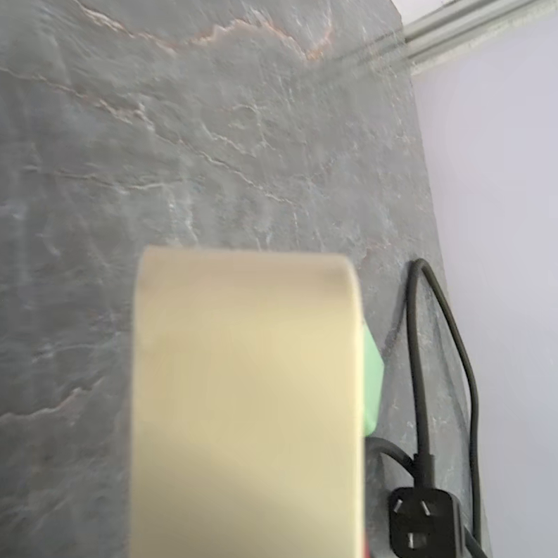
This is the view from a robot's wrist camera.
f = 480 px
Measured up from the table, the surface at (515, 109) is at 8.0 centimetres.
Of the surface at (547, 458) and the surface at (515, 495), the surface at (547, 458) is higher.
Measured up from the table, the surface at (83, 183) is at 0.0 centimetres.
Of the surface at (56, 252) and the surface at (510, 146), the surface at (510, 146) is higher.
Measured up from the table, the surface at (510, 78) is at 8.1 centimetres.
